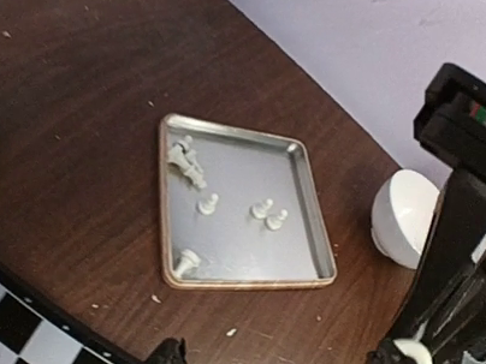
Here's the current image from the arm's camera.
the metal tray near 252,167 forward separation from the gripper tips along the gripper's axis (centimetres): 31
the metal tray left/right of gripper: left
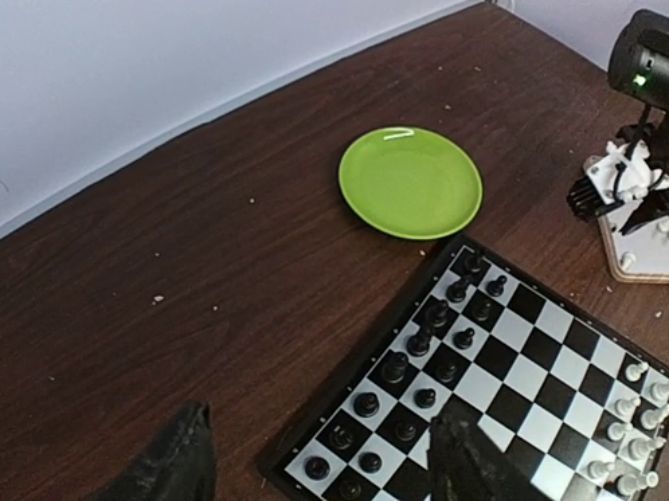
the white pawn near 634,372 forward separation from the gripper tips along the gripper's axis (centimetres): 16
the green plate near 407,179 left/right of gripper: right
